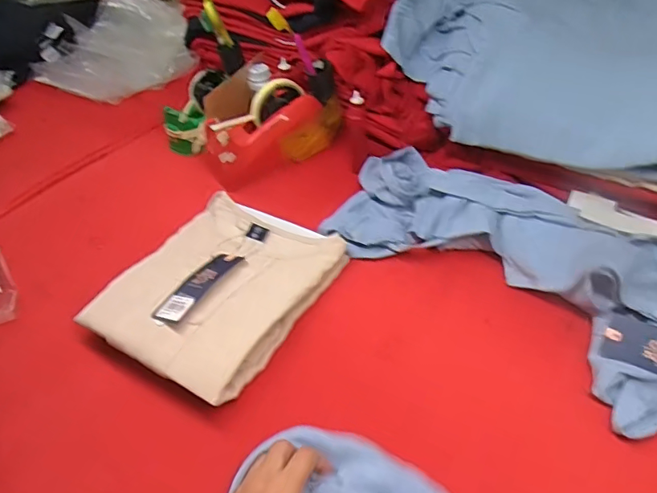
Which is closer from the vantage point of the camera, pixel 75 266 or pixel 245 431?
pixel 245 431

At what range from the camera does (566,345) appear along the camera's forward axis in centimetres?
53.1

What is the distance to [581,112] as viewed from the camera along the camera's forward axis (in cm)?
58.2

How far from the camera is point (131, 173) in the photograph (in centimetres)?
85.6

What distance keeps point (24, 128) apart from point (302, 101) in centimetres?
54.1

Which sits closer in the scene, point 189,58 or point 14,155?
point 14,155

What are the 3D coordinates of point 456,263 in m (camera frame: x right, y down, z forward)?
(0.159, 0.021, 0.629)

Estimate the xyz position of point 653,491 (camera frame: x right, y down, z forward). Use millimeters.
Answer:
(279, 211, 434)

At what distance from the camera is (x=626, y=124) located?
558 millimetres

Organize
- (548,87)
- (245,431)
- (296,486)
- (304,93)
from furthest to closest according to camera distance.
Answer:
(304,93) → (548,87) → (245,431) → (296,486)

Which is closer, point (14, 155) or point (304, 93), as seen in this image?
point (304, 93)

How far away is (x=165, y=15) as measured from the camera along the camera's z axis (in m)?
1.210

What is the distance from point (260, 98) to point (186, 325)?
1.195 ft

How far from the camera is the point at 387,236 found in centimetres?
65.0

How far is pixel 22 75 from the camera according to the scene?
1.056 meters

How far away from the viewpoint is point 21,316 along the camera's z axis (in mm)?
590

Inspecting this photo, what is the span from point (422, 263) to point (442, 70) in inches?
10.58

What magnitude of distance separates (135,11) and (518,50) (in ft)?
3.032

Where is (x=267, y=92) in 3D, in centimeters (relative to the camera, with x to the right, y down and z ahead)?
(-8.9, -22.6, 74.4)

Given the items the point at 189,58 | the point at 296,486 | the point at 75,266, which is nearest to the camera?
the point at 296,486

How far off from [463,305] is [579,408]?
157 millimetres

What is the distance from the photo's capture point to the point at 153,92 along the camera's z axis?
1.003m

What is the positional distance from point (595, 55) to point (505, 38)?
10.5 centimetres
